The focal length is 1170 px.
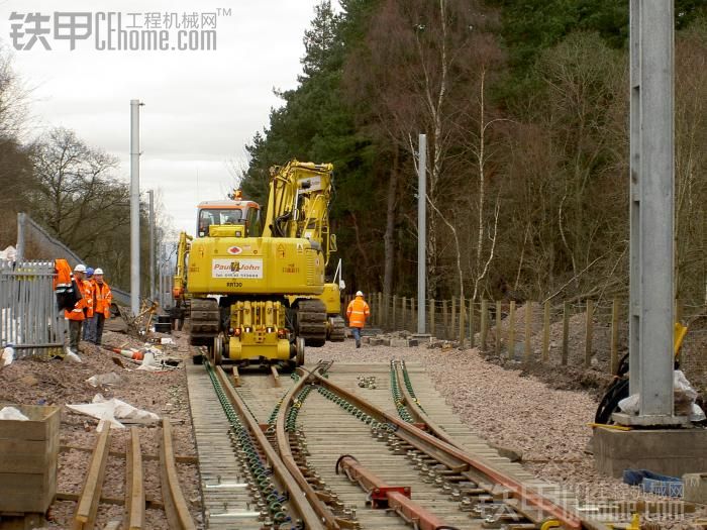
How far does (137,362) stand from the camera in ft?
82.3

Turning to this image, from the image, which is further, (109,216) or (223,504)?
(109,216)

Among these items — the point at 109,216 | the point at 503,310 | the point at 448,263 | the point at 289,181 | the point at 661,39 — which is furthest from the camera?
the point at 109,216

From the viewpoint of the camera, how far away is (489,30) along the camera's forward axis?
147 ft

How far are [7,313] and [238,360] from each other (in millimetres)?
5430

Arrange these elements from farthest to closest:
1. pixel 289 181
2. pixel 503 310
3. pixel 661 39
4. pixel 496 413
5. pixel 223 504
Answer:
pixel 503 310 → pixel 289 181 → pixel 496 413 → pixel 661 39 → pixel 223 504

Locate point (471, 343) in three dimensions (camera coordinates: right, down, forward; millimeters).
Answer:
(3279, 2196, 32562)

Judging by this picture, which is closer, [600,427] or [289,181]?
[600,427]

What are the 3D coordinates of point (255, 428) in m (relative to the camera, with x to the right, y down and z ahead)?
(-1.16, 1.94, 13.82)

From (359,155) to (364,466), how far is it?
4282 centimetres

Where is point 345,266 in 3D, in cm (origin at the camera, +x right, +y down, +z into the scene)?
(-41, 5, 6316)

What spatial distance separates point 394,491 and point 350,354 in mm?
21307

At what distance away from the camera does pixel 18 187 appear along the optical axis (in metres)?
50.4

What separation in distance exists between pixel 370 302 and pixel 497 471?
4431 centimetres

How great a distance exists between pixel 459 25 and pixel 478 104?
3.04m

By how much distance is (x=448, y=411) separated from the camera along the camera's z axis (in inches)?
672

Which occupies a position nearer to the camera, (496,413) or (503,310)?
(496,413)

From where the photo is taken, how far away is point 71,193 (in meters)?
67.1

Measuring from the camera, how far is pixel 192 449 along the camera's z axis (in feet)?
42.9

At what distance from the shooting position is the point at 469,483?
34.8ft

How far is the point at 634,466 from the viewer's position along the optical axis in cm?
1141

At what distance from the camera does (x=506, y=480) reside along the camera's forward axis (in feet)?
33.1

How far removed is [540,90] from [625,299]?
15547 millimetres
